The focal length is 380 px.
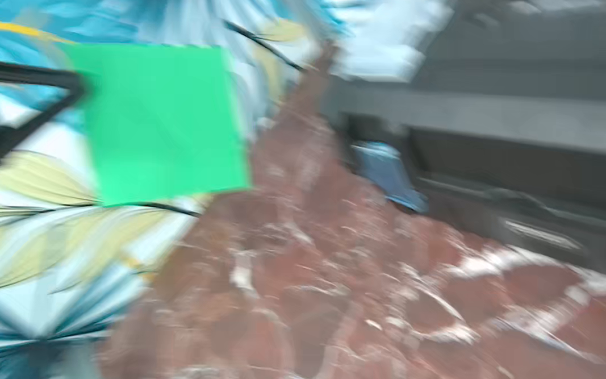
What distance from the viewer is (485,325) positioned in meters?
0.322

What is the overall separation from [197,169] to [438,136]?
0.216 meters

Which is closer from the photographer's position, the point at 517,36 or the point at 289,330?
the point at 517,36

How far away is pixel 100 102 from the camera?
353mm

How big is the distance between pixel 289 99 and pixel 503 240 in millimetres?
555

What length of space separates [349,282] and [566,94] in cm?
31.5

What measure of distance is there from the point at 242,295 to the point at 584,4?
0.499 metres

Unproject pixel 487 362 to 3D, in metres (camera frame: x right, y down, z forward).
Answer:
(0.164, 0.144, 0.304)

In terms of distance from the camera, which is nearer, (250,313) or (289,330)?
(289,330)

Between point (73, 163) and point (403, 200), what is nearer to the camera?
point (403, 200)

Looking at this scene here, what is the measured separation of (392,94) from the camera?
0.989ft

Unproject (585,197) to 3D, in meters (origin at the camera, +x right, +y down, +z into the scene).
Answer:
(0.178, 0.004, 0.211)

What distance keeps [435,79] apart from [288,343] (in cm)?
33.2

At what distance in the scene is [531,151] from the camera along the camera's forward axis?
217 mm

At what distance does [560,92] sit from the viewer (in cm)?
20.1

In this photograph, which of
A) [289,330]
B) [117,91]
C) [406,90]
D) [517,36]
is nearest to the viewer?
[517,36]

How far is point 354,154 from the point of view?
37.2 centimetres

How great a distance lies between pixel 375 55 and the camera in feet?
1.107

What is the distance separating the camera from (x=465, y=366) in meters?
0.314

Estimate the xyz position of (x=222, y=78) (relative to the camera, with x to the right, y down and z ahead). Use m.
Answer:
(-0.066, -0.090, 0.375)

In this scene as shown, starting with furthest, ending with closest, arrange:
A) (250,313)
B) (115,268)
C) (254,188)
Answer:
(115,268), (254,188), (250,313)

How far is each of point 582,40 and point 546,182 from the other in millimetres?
81

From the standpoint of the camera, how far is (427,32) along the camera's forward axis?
31.0 cm
